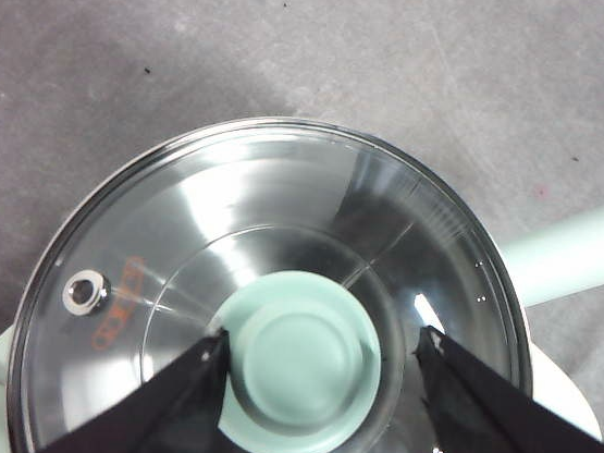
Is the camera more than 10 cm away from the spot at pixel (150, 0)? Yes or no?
yes
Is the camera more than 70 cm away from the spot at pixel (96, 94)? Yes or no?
no
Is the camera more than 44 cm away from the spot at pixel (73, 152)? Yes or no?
no
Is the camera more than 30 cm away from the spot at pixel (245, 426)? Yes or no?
no
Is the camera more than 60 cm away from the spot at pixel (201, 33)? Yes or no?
no
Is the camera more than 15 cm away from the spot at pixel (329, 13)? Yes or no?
yes
